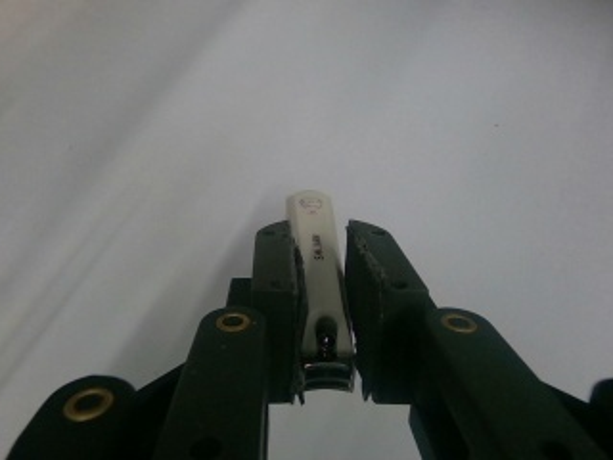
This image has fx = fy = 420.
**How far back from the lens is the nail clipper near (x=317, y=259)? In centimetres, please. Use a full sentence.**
From the viewpoint of this photo, the nail clipper near (x=317, y=259) is 9.7 cm away.

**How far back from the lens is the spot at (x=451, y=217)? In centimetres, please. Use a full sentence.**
From the viewpoint of this photo, the spot at (x=451, y=217) is 19.2 cm away.

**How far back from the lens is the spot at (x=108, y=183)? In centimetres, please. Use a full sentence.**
From the viewpoint of this photo, the spot at (x=108, y=183) is 17.5 cm away.

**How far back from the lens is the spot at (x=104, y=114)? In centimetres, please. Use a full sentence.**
From the viewpoint of this photo, the spot at (x=104, y=114) is 18.6 cm away.

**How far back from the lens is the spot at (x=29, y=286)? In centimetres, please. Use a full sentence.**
From the viewpoint of this photo, the spot at (x=29, y=286) is 15.7 cm away.

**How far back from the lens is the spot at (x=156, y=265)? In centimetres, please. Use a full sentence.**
From the viewpoint of this photo, the spot at (x=156, y=265) is 16.7 cm away.

